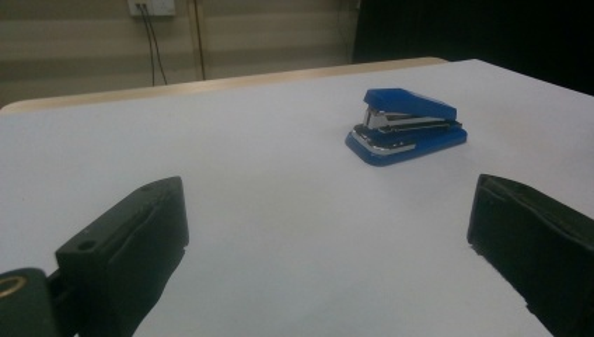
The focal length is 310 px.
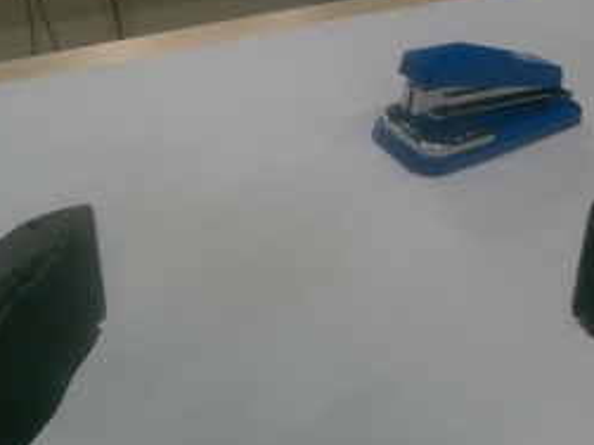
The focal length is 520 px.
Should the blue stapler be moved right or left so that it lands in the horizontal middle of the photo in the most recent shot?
left
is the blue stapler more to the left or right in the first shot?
right
